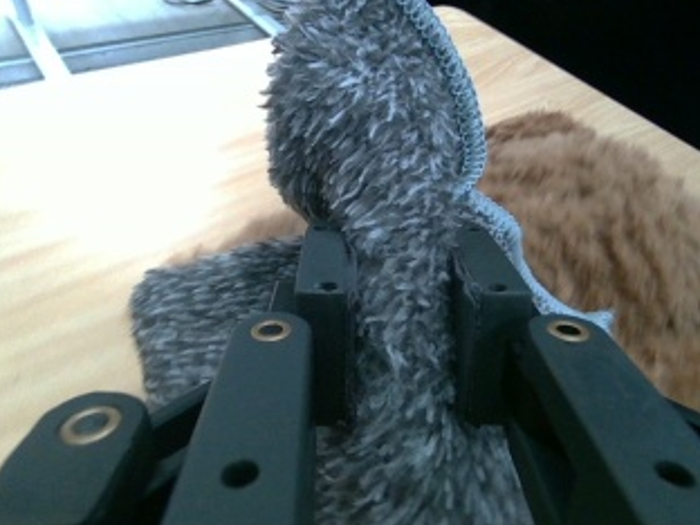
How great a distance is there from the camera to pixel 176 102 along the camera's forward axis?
384 millimetres

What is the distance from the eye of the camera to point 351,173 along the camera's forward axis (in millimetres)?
102

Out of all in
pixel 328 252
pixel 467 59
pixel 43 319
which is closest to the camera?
pixel 328 252

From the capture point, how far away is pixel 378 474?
8.7 centimetres

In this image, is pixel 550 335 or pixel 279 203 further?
pixel 279 203

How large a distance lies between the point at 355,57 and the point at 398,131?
0.061ft

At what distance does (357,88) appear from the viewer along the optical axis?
0.103m

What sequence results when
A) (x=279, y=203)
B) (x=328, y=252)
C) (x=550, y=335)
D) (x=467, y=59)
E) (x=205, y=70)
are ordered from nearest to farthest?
(x=550, y=335) → (x=328, y=252) → (x=279, y=203) → (x=205, y=70) → (x=467, y=59)

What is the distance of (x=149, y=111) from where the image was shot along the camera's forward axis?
14.62 inches

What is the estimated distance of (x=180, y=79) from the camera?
1.333 feet

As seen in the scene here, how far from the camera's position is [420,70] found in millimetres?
108

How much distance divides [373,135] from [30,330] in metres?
0.222

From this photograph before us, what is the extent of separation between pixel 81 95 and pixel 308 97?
1.126ft

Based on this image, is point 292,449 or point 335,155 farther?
point 335,155

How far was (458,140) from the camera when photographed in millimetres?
112

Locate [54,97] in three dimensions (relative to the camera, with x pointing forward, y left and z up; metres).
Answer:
(0.366, 0.219, 0.123)

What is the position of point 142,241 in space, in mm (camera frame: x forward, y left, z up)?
(288, 122, 12)

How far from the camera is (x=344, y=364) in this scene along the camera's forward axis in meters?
0.086

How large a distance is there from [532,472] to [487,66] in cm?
51.7

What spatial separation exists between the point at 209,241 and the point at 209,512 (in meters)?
0.262

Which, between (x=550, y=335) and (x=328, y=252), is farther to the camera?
(x=328, y=252)

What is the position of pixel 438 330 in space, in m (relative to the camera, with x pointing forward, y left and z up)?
(0.093, -0.017, -0.013)

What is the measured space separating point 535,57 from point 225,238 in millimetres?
438
